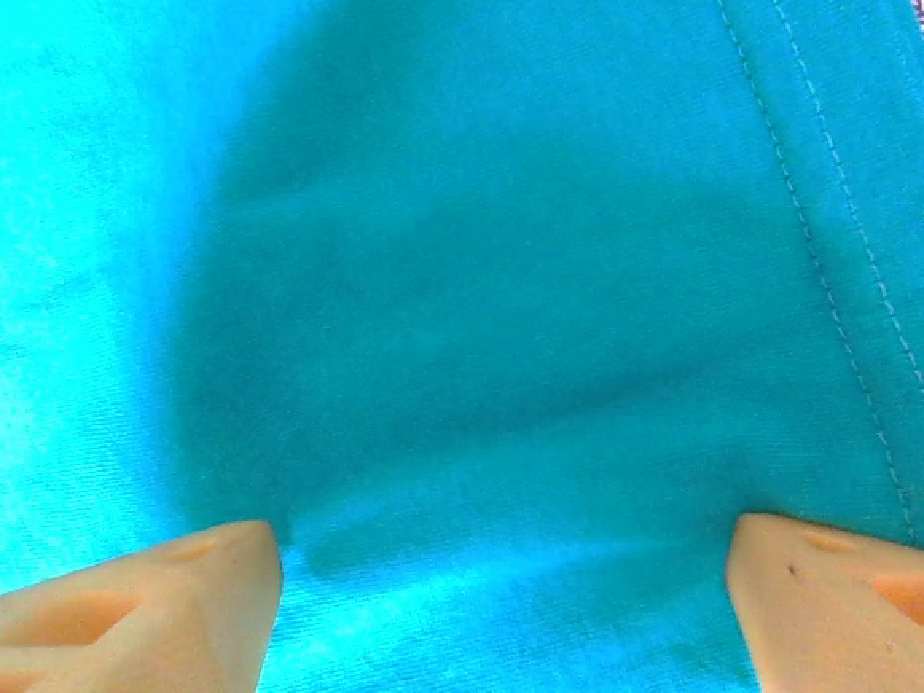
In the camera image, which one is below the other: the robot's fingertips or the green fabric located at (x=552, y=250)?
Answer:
the robot's fingertips
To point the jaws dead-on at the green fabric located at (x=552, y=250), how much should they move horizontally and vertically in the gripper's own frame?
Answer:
7 mm to the right, 41 mm up
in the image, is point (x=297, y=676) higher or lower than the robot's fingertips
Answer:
lower
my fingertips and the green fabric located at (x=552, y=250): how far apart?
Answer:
~45 mm
